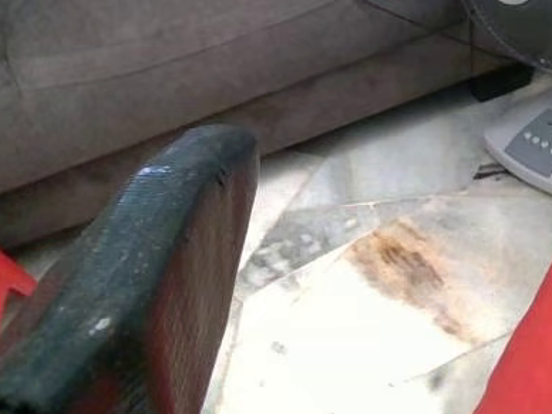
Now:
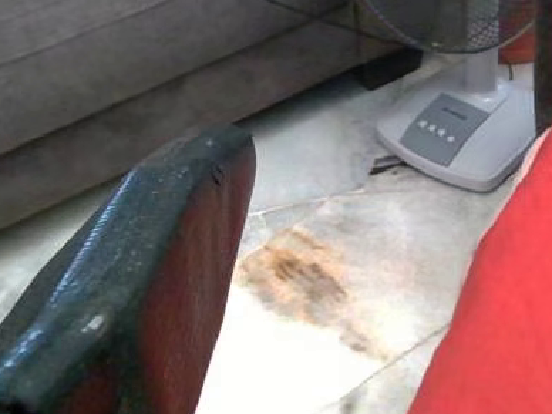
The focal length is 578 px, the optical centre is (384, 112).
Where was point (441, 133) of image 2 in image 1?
[544, 145]
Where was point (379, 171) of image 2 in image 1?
[482, 176]
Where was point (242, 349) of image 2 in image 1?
[348, 317]
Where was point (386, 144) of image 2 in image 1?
[491, 152]
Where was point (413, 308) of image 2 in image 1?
[503, 302]
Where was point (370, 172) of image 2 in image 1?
[474, 177]
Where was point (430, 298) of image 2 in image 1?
[520, 295]
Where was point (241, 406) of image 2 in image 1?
[344, 364]
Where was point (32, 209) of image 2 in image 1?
hidden
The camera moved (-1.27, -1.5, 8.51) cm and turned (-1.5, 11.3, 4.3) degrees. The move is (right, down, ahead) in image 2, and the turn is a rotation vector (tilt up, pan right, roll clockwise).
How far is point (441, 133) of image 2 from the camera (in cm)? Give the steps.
Same point in image 1: (544, 145)
Lens distortion: small
Corrected for the turn = (544, 145) rotated by (1.5, -11.3, -4.3) degrees = (428, 121)
Parallax in x = 428 - 441 = -13 px
Pixels from centre = 428 - 384 = 44 px
Depth = (focal length * move right - pixels from centre * move ahead) / parallax = (578 * (-1.27) - 44 * 8.51) / (-13) = (-734.06 - 374.44) / (-13) = -1108.5 / (-13) = 85.3 cm
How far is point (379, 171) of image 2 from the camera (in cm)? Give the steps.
Same point in image 1: (482, 176)
Lens distortion: small
Corrected for the turn = (482, 176) rotated by (1.5, -11.3, -4.3) degrees = (371, 157)
Parallax in y = 157 - 171 = -14 px
Pixels from centre = 157 - 112 = 45 px
Depth = (focal length * move down - pixels from centre * move ahead) / parallax = (578 * (-1.5) - 45 * 8.51) / (-14) = (-867 - 382.95) / (-14) = -1249.95 / (-14) = 89.3 cm
